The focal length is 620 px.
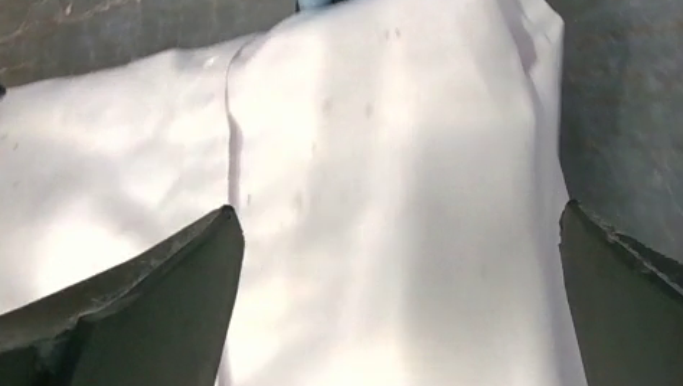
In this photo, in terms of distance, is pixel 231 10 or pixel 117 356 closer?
pixel 117 356

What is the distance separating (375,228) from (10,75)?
0.931ft

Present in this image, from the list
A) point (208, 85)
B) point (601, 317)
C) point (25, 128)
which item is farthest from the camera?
point (25, 128)

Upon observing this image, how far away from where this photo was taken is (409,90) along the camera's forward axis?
19.8 cm

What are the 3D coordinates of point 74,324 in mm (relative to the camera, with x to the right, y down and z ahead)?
(-34, 17, 85)

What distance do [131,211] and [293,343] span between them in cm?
9.7

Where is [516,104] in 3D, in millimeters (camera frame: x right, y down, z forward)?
(53, -27, 182)

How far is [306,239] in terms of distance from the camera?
0.217 m

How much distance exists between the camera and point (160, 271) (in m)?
0.107

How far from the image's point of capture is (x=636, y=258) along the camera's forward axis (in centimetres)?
10.3

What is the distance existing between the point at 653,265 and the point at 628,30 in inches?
5.95

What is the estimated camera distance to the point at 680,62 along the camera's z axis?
211 millimetres

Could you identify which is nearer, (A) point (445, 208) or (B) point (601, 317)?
(B) point (601, 317)

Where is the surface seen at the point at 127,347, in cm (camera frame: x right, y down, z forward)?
(-3.0, 2.2, 9.5)

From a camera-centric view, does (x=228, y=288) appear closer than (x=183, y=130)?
Yes

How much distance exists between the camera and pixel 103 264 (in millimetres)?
266

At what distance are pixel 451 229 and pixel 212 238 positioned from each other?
8.4 centimetres

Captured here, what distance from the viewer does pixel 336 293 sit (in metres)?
0.208

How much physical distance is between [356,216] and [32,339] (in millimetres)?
137

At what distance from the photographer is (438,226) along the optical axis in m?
0.192

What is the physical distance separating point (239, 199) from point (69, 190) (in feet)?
0.313

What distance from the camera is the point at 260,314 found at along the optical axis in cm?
22.2

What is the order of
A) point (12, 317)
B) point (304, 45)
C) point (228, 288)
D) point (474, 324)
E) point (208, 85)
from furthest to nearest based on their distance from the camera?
point (208, 85) > point (304, 45) > point (474, 324) > point (228, 288) > point (12, 317)
